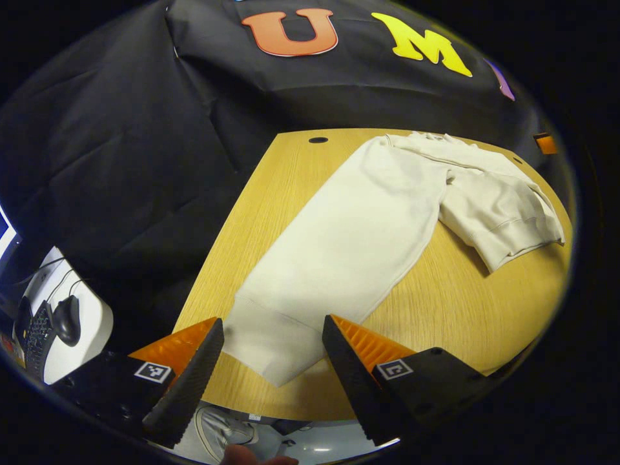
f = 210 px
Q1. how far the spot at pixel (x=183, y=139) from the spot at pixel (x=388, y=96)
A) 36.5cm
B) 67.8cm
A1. B) 67.8cm

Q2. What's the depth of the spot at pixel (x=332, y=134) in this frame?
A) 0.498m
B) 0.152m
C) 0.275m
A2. A) 0.498m

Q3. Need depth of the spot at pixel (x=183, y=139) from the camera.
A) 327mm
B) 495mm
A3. B) 495mm

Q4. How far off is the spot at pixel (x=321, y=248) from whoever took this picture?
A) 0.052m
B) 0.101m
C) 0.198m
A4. C) 0.198m

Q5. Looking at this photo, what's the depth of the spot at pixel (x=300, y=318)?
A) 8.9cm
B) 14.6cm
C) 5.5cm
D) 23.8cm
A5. B) 14.6cm

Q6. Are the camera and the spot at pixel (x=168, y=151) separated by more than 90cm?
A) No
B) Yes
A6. A) No

